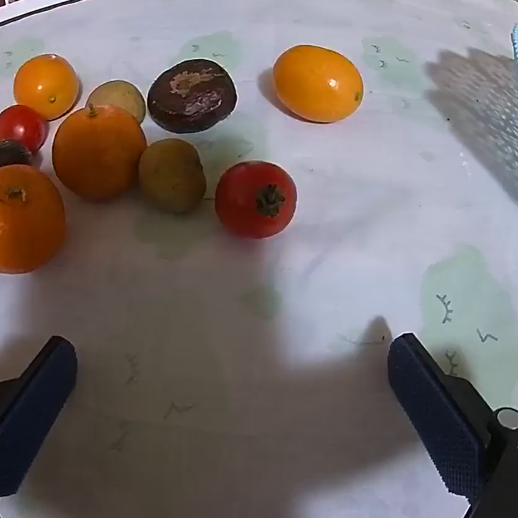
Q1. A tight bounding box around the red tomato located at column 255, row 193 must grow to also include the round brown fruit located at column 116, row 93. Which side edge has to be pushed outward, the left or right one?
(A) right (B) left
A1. B

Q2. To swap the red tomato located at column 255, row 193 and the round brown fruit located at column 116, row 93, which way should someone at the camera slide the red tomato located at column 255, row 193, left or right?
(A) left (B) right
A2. A

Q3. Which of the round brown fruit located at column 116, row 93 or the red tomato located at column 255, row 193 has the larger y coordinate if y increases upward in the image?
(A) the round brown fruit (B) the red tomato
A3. A

